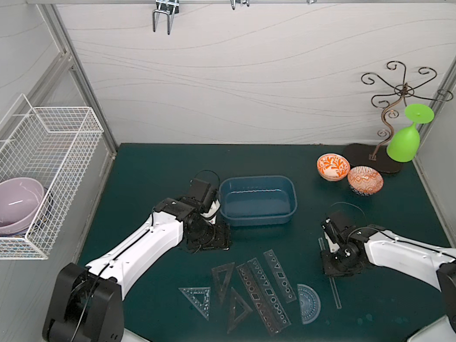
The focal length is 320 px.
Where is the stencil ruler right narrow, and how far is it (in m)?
(285, 288), 0.885 m
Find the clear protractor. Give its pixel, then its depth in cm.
(309, 305), 85.9 cm
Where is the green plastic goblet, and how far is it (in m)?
(402, 146), 0.919 m
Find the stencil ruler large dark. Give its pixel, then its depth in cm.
(255, 280), 89.8 cm
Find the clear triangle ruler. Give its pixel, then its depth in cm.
(200, 296), 87.2 cm
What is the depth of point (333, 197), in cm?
111.6
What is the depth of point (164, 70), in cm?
102.3
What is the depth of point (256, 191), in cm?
110.2
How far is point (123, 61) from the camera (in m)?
0.990
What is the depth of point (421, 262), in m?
0.532
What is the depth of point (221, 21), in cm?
90.3
